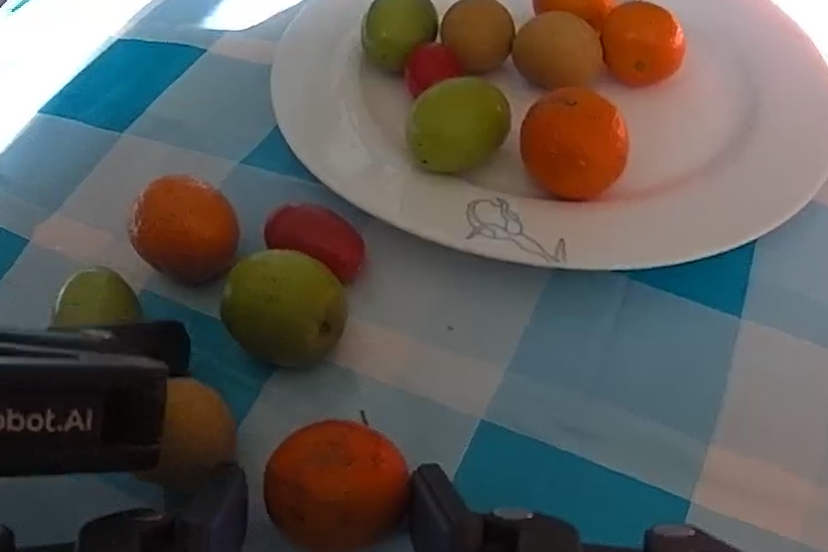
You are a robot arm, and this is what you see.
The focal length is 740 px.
Q1. If the image were flipped only top to bottom, which side of the greenish fruit located at (458,125) would the red tomato located at (309,229) be on, left or right?
A1. left

Q2. Between the claim that the red tomato located at (309,229) is further left than the greenish fruit located at (458,125) and the claim that the greenish fruit located at (458,125) is further left than the red tomato located at (309,229), which is correct, the second claim or the first claim?
A2. the first claim

